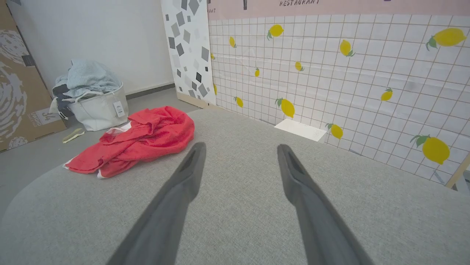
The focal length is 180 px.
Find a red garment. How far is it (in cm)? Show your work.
Pixel: (159, 135)
Opposite edges: (65, 166), (191, 119)
Size in the image = √((191 − 65)² + (166 − 119)²) = 134 px
True size ≈ 26.7 cm
Depth = focal length × true size ÷ size in the image = 180 × 26.7 ÷ 134 = 35.9 cm
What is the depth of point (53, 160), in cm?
104.9
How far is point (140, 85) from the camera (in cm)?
184.2
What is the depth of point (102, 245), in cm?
21.3
